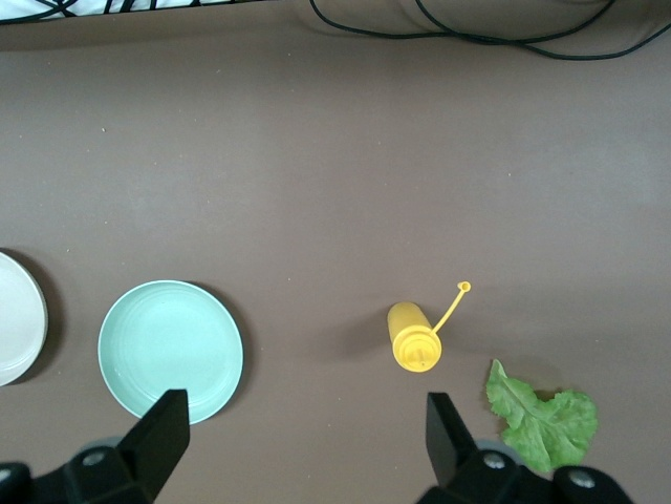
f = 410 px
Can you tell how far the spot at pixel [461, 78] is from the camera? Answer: 20.3 inches from the camera.
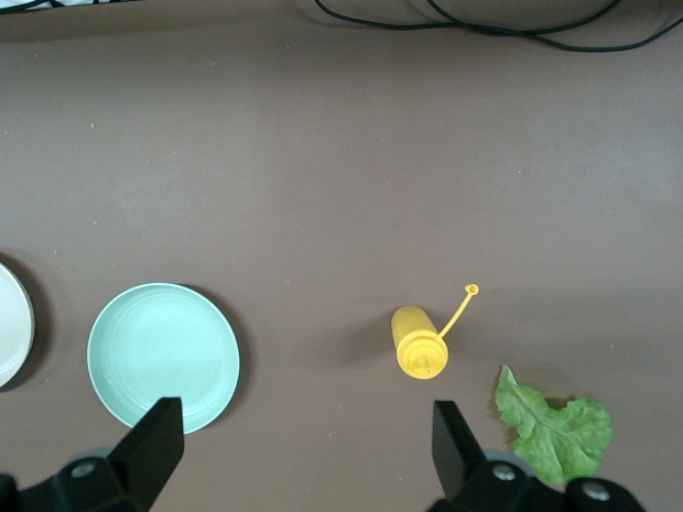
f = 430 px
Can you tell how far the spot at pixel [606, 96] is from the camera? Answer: 20.0 inches from the camera.
